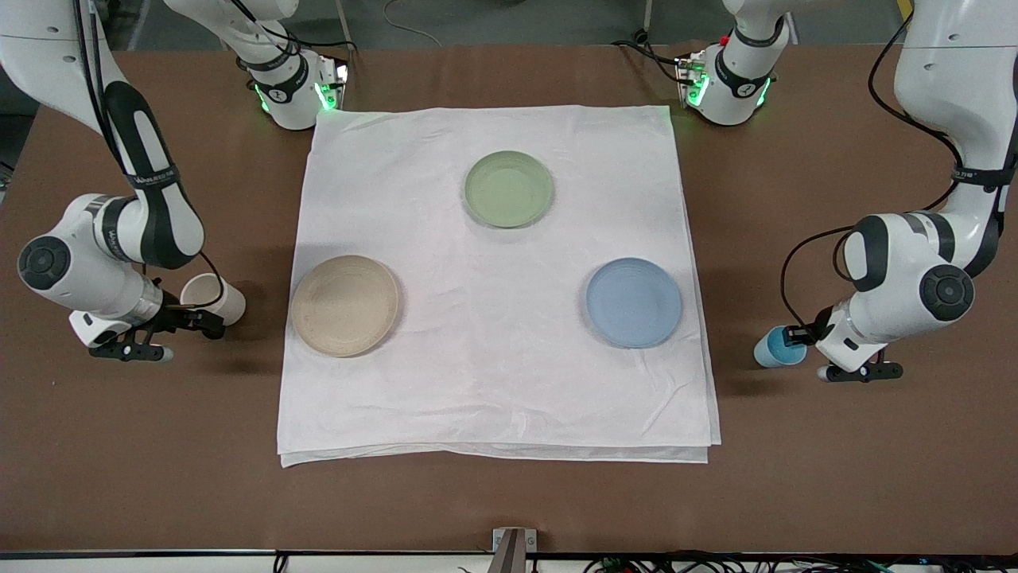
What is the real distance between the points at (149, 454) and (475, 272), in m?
0.739
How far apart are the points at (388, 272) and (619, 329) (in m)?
0.503
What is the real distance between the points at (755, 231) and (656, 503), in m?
0.628
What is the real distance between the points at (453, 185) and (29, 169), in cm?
103.3
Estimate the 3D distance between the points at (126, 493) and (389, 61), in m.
1.132
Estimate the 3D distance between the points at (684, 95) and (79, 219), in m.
1.239
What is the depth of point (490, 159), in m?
1.231
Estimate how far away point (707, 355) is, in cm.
106.9
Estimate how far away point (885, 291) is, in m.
0.711
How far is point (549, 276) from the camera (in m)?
1.137
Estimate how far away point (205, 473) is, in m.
1.016
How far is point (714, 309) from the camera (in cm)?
111.3
